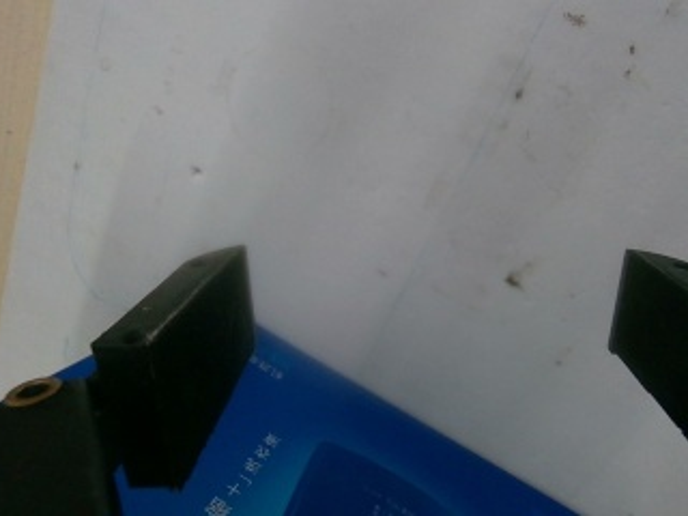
Prompt: Tell me how far it is between the surface at (x=336, y=50) and the surface at (x=220, y=241).
A: 0.027 meters
B: 0.053 meters
C: 0.105 meters
D: 0.014 meters
Response: C: 0.105 meters

Prompt: Please report the distance between the lens and the surface at (x=220, y=241).
A: 0.236 meters
B: 0.402 meters
C: 0.687 meters
D: 1.172 meters
Response: A: 0.236 meters

Prompt: Which of these two is further from the camera: the surface at (x=336, y=50), the surface at (x=175, y=370)?
A: the surface at (x=336, y=50)
B: the surface at (x=175, y=370)
Response: A: the surface at (x=336, y=50)

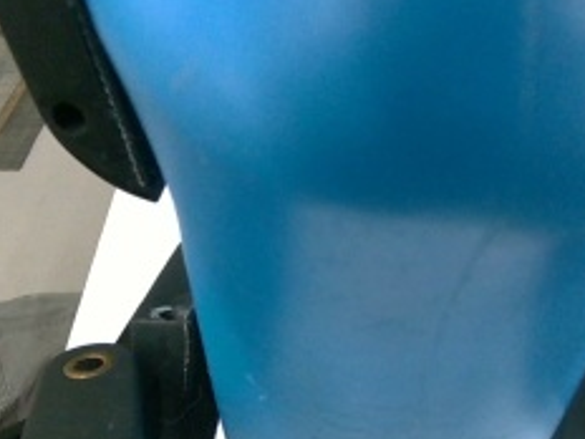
Prompt: Tell me how far it is between the surface at (x=172, y=283) and the surface at (x=258, y=223).
A: 0.016 meters
B: 0.050 meters
C: 0.028 meters
D: 0.088 meters
Response: B: 0.050 meters

Prompt: Please report the distance between the lens and the surface at (x=371, y=223).
A: 0.092 meters
B: 0.042 meters
C: 0.009 meters
D: 0.019 meters
Response: B: 0.042 meters

Prompt: Which of these two is further from the camera: the surface at (x=389, y=430), the surface at (x=341, y=185)?
A: the surface at (x=341, y=185)
B: the surface at (x=389, y=430)
Response: B: the surface at (x=389, y=430)

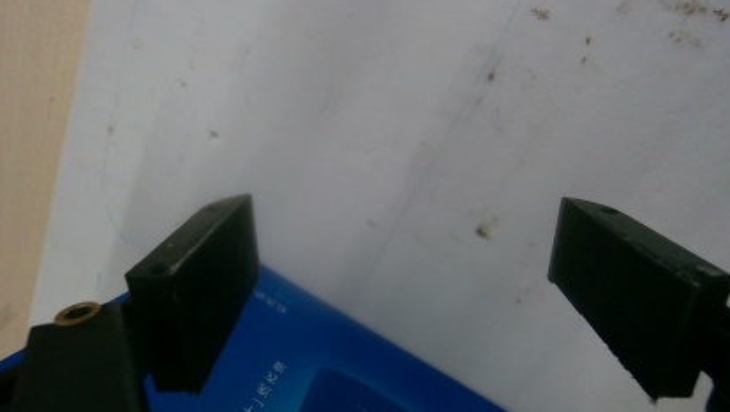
Prompt: Tell me how far it is between the surface at (x=632, y=243) and the surface at (x=446, y=16).
A: 0.072 meters
B: 0.139 meters
Response: B: 0.139 meters

Prompt: Please report the distance between the lens and the surface at (x=365, y=157).
A: 0.106 meters
B: 0.199 meters
Response: B: 0.199 meters

Prompt: Which of these two is further from the camera: the surface at (x=632, y=243), the surface at (x=672, y=131)?
A: the surface at (x=672, y=131)
B: the surface at (x=632, y=243)
Response: A: the surface at (x=672, y=131)

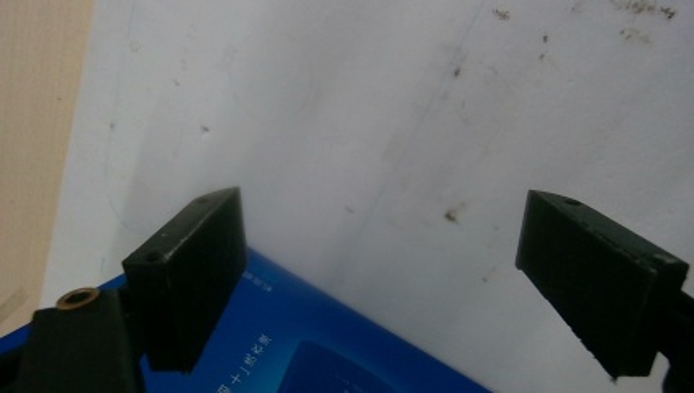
Prompt: Tell me how far it is between the surface at (x=351, y=100) and the surface at (x=174, y=166).
A: 0.184 meters
B: 0.125 meters
Response: B: 0.125 meters

Prompt: Please report the distance between the lens and the surface at (x=346, y=87).
A: 0.193 meters
B: 0.070 meters
C: 0.042 meters
D: 0.116 meters
Response: A: 0.193 meters

Prompt: Which of these two is further from the camera: the surface at (x=486, y=121), the surface at (x=174, y=166)?
A: the surface at (x=486, y=121)
B: the surface at (x=174, y=166)
Response: B: the surface at (x=174, y=166)

